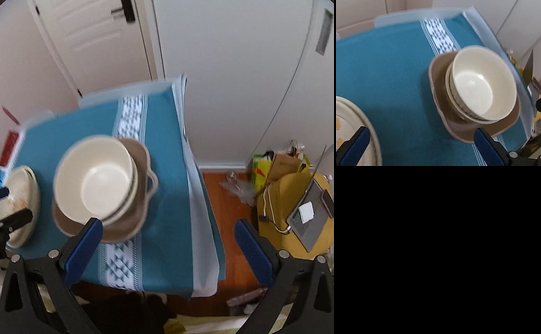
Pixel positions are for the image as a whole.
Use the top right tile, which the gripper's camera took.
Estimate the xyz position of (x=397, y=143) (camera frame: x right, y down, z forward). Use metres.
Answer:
(-0.067, 0.100, 0.181)

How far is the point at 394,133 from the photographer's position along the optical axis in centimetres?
18.9

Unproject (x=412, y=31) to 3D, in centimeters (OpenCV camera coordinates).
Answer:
(-6.6, -14.1, 31.4)

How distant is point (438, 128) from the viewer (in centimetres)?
20.8

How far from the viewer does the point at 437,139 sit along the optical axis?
19.8cm

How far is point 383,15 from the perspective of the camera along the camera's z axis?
102.4cm

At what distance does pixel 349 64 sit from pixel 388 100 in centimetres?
14.0

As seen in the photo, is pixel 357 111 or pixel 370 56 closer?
pixel 357 111

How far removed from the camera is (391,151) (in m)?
0.17

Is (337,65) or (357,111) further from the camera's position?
(337,65)

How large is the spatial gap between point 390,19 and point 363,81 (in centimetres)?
19.2

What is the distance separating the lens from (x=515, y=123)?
22.5 cm

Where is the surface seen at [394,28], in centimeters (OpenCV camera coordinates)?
(-11.6, -15.5, 31.0)

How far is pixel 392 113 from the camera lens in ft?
0.67

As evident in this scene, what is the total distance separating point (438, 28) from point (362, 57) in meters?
0.22

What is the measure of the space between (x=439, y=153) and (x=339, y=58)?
0.31 meters

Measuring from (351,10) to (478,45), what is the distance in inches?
48.78

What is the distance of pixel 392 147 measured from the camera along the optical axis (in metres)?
0.18

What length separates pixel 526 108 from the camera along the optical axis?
0.21 meters

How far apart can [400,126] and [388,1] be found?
1169 millimetres
